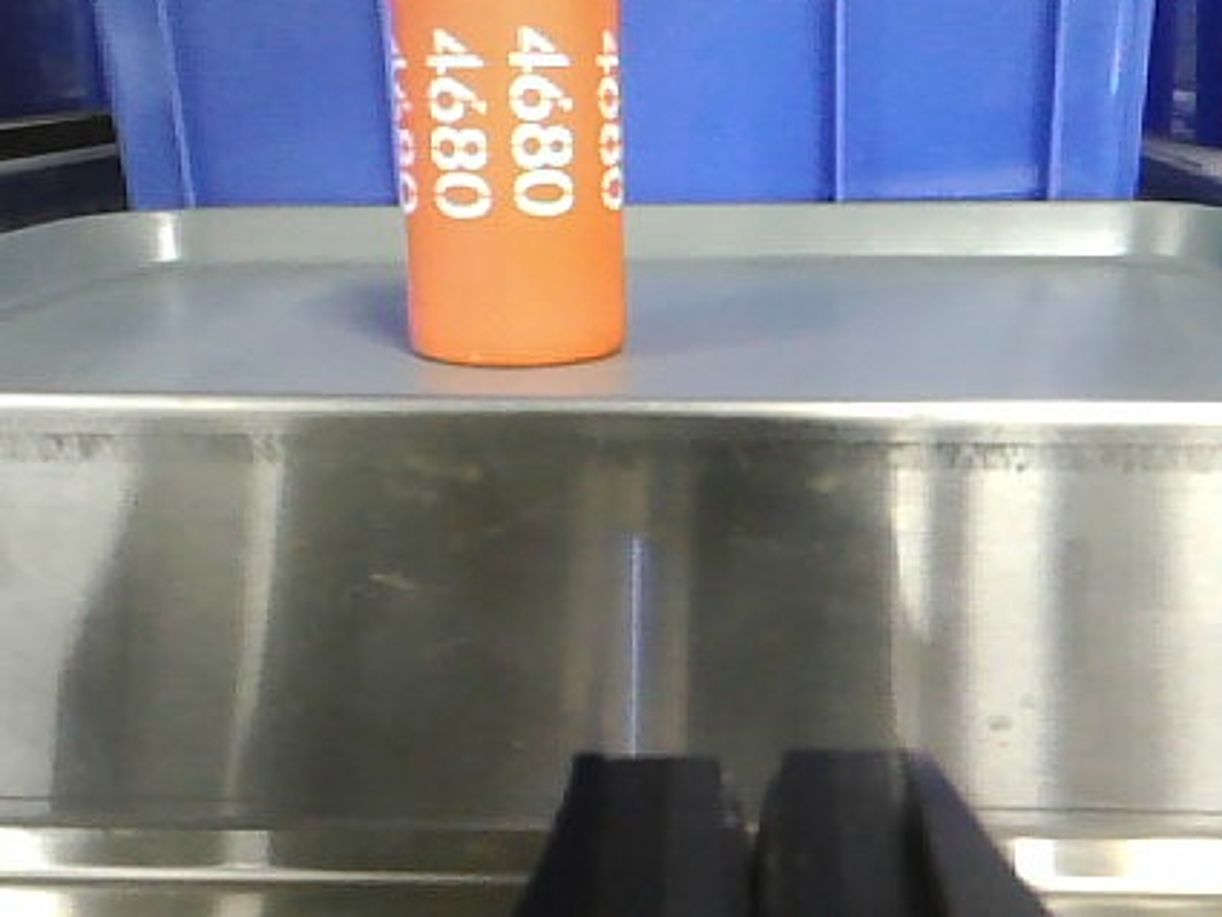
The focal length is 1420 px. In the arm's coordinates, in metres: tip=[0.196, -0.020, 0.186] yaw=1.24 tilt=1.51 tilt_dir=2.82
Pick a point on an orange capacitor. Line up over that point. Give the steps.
Orange capacitor: at (510, 148)
Where the gripper would land: (738, 813)
Gap right in the picture ≈ -0.043 m
Gap up in the picture ≈ 0.180 m
Picture right, in the arm's axes = (cos(yaw), sin(yaw)) = (cos(1.24), sin(1.24)) = (0.325, 0.946)
Picture up, in the arm's axes = (-sin(yaw), cos(yaw)) = (-0.946, 0.325)
Move = gap right * picture right + gap up * picture up = -0.043 * (0.325, 0.946) + 0.180 * (-0.946, 0.325) = (-0.184, 0.018) m
New position = tip + move = (0.196, -0.020) + (-0.184, 0.018) = (0.012, -0.002) m
Length of the move = sqrt((-0.184)^2 + 0.018^2) = 0.185 m
Already lined up (within 0.02 m)? 0.185 >= 0.02, so no
